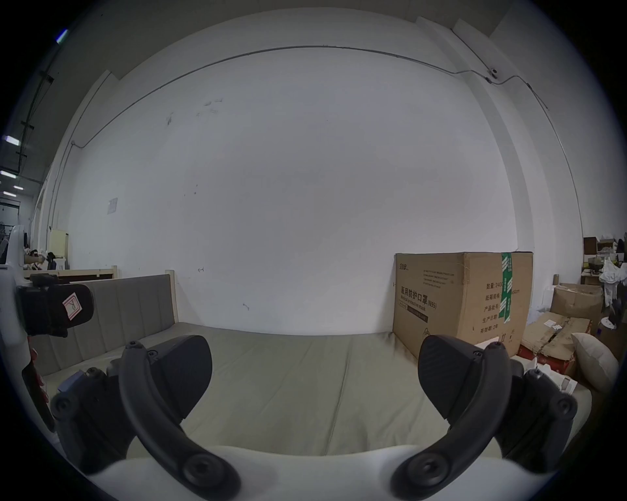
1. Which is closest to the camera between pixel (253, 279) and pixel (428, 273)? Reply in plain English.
That's pixel (428, 273).
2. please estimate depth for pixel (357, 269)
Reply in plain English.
1.077 m or so.
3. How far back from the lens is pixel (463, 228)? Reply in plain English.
1.051 m or so.
